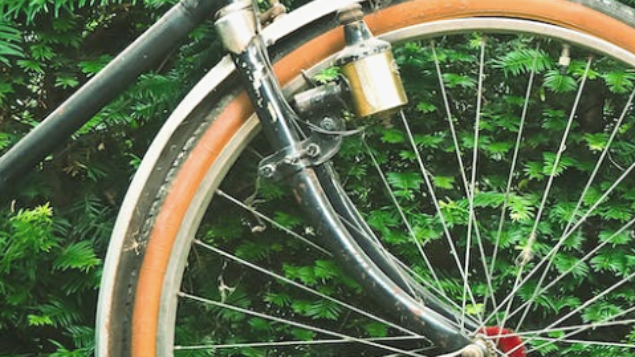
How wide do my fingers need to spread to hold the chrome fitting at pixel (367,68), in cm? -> about 5.2 centimetres
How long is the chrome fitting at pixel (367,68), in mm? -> about 106 millimetres
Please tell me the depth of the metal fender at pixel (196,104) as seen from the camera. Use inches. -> about 60.0 inches
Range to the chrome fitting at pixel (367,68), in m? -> about 1.490 metres
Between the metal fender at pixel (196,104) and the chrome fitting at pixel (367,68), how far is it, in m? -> about 0.178 metres
